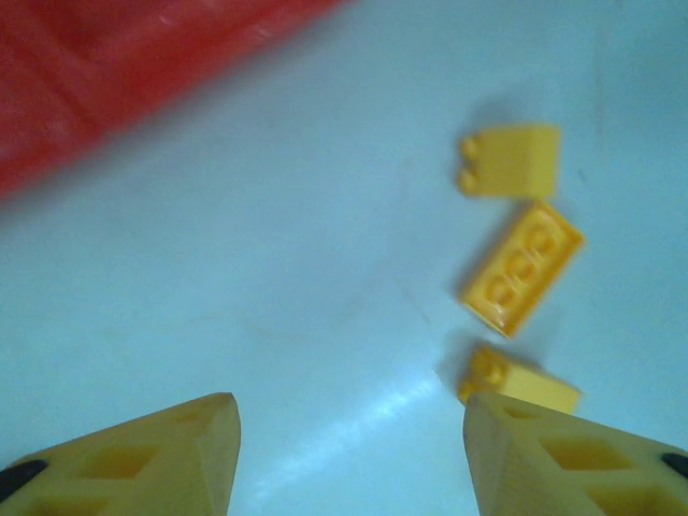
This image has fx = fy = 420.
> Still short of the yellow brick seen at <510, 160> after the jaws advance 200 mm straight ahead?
No.
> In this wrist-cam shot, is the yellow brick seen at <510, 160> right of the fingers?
Yes.
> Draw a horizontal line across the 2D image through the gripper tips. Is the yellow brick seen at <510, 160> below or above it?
Above.
